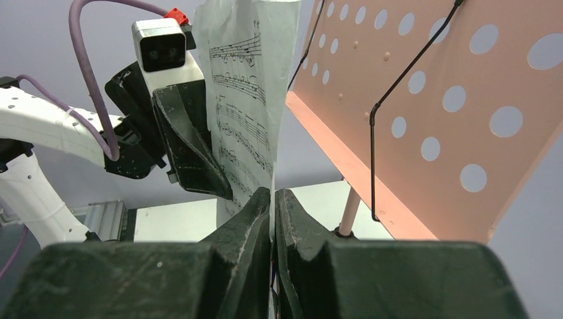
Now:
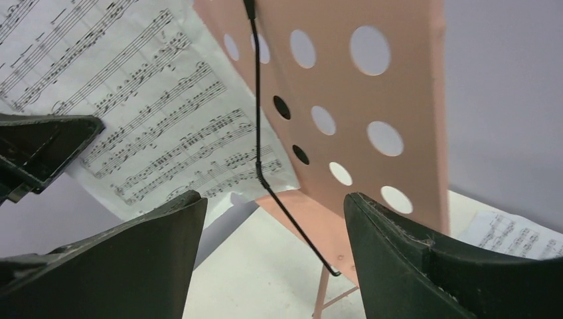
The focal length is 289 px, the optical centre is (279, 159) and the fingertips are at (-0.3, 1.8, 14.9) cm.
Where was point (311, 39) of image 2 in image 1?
[499, 34]
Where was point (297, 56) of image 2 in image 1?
[473, 44]
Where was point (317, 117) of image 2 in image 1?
[450, 95]
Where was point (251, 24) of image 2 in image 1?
[452, 9]
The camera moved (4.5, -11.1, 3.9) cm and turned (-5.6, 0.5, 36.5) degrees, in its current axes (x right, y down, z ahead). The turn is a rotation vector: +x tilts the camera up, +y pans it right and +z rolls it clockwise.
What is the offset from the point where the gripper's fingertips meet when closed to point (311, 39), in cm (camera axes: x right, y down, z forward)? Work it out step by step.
Same point in image 1: (499, 34)
Lens distortion: small
Without the rotation = (499, 34) rotated by (5.6, -0.5, -36.5) degrees = (377, -114)
Parallax in y = -114 - 39 = -153 px
Pixels from centre = -114 - 159 = -273 px
Depth = (focal length * move down - pixels from centre * move ahead) / parallax = (289 * (-11.1) - (-273) * 3.9) / (-153) = (-3207.9 - (-1064.7)) / (-153) = -2143.2 / (-153) = 14.0 cm
Right of the camera = (x - centre x) * depth / focal length = (311 - 279) * 14.0 / 289 = 1.6 cm
Down from the camera = (y - centre y) * depth / focal length = (39 - 159) * 14.0 / 289 = -5.8 cm
From the fingertips = (right, down, depth) - fingertips = (1.6, -5.8, 14.0) - (-0.3, 1.8, 14.9) = (1.9, -7.6, -0.9) cm
Between the fingers? no
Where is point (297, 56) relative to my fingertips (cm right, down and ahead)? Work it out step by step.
Same point in image 1: (473, 44)
Lens distortion: small
Without the rotation = (473, 44) rotated by (5.6, -0.5, -36.5) degrees = (360, -88)
Parallax in y = -88 - 56 = -144 px
Pixels from centre = -88 - 159 = -247 px
Depth = (focal length * move down - pixels from centre * move ahead) / parallax = (289 * (-11.1) - (-247) * 3.9) / (-144) = (-3207.9 - (-963.3)) / (-144) = -2244.6 / (-144) = 15.6 cm
Right of the camera = (x - centre x) * depth / focal length = (297 - 279) * 15.6 / 289 = 1.0 cm
Down from the camera = (y - centre y) * depth / focal length = (56 - 159) * 15.6 / 289 = -5.6 cm
From the fingertips = (right, down, depth) - fingertips = (1.0, -5.6, 15.6) - (-0.3, 1.8, 14.9) = (1.3, -7.4, 0.7) cm
Between the fingers? no
